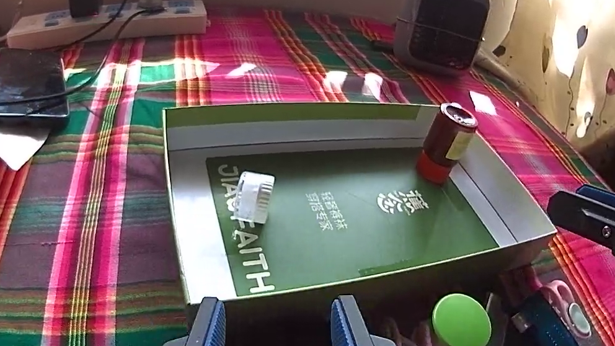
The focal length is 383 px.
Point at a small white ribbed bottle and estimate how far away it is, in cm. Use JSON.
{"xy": [255, 195], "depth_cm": 20.6}
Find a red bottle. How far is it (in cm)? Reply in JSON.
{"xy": [447, 142], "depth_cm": 25.1}
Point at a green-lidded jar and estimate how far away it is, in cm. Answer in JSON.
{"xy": [461, 322], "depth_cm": 16.1}
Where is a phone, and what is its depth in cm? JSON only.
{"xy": [26, 86], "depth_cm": 27.1}
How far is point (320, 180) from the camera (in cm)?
26.0
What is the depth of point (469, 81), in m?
0.467
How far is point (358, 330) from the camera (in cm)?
10.0
